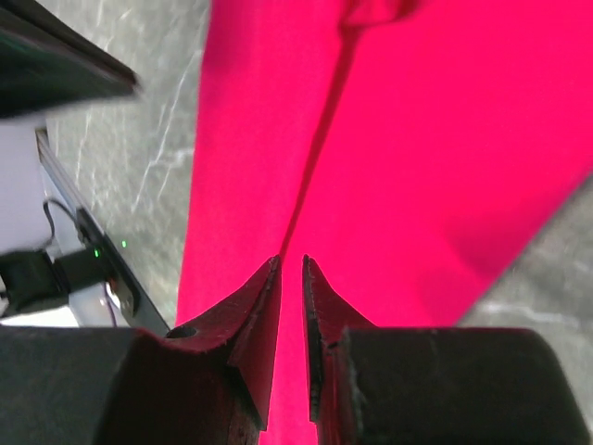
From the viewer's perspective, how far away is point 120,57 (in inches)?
13.57

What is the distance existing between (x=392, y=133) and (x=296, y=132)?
61mm

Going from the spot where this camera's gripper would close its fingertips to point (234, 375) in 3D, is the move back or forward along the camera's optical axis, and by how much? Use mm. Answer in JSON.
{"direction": "back", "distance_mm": 88}

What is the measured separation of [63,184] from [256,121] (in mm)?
569

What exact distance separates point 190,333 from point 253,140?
0.602ft

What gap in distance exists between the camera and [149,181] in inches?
15.13

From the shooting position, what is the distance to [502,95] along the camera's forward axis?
12.8cm

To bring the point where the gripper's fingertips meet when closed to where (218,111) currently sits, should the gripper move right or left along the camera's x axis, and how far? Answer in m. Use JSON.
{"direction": "left", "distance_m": 0.056}

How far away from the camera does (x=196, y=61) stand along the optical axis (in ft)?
0.87

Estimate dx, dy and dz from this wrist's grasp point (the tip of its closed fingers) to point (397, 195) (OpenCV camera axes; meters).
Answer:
(0.050, -0.031, 0.027)

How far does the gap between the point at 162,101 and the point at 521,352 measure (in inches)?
13.26

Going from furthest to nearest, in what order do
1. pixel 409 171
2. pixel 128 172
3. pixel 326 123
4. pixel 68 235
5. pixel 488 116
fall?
pixel 68 235 > pixel 128 172 > pixel 326 123 > pixel 409 171 > pixel 488 116

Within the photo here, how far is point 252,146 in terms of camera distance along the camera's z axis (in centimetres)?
24.3

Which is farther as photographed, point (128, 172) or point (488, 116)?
point (128, 172)

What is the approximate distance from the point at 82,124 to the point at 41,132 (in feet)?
0.86

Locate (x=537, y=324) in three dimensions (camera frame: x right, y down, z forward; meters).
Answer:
(0.100, 0.044, 0.153)

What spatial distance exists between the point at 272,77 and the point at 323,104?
4.2cm

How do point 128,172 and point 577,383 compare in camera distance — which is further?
point 128,172

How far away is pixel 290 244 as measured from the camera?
248mm

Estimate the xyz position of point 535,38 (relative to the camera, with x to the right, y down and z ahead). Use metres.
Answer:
(0.075, -0.059, 0.117)

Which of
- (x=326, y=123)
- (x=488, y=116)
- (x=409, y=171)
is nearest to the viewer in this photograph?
(x=488, y=116)

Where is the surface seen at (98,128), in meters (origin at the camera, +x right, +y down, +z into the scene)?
(-0.251, -0.113, 0.442)

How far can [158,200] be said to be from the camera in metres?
0.38

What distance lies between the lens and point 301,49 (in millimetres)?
188

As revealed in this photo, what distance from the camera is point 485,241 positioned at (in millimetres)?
153

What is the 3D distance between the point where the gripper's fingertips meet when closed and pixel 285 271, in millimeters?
112
